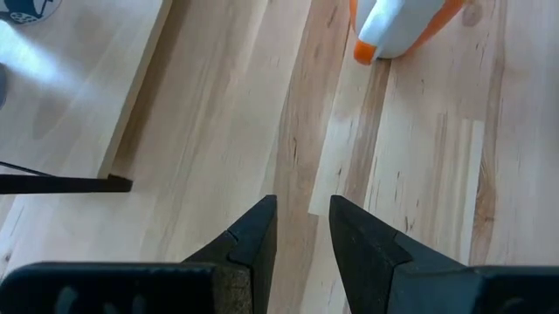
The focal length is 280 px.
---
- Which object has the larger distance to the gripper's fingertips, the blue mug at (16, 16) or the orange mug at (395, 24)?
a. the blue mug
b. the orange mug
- a.
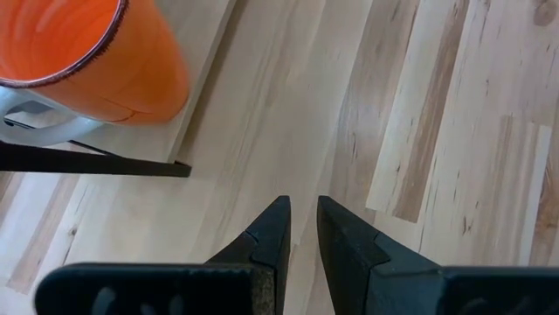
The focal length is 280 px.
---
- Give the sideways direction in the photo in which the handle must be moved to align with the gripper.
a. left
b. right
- b.
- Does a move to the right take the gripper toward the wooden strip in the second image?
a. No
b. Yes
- b.
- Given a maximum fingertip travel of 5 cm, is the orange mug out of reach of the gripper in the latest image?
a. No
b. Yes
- b.
